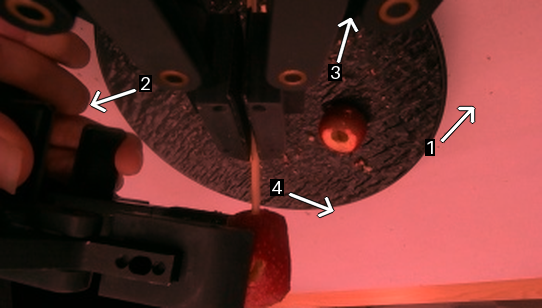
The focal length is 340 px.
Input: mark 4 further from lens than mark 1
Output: Yes
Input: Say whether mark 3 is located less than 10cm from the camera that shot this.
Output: Yes
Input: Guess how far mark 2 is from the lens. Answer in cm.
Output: Approx. 27.8cm
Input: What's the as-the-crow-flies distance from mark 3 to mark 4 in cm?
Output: Approx. 25.8cm
